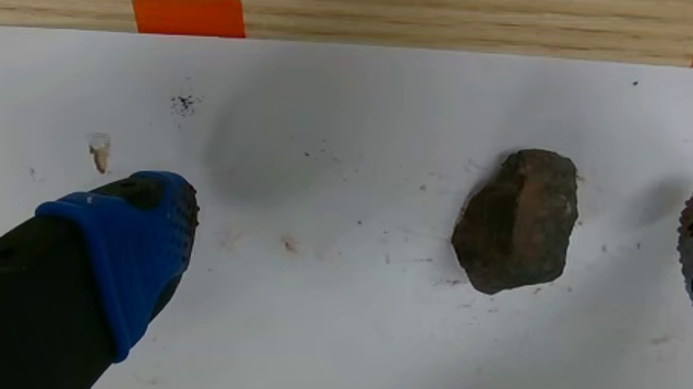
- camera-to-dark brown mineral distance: 106 mm.
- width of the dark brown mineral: 21 mm.
